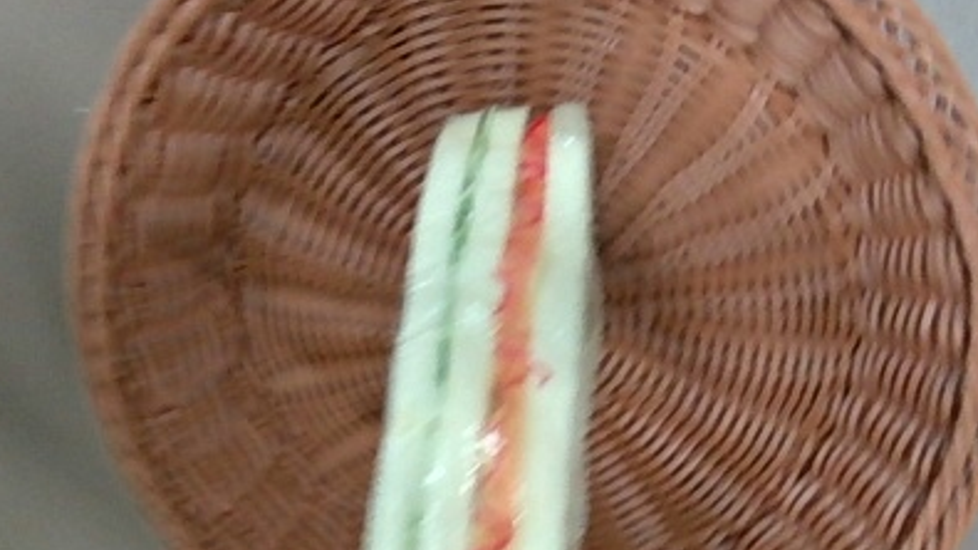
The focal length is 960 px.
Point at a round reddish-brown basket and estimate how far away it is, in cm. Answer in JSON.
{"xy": [813, 248], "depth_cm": 31.1}
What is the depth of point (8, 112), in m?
0.36
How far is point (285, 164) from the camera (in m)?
0.33
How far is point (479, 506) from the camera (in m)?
0.24
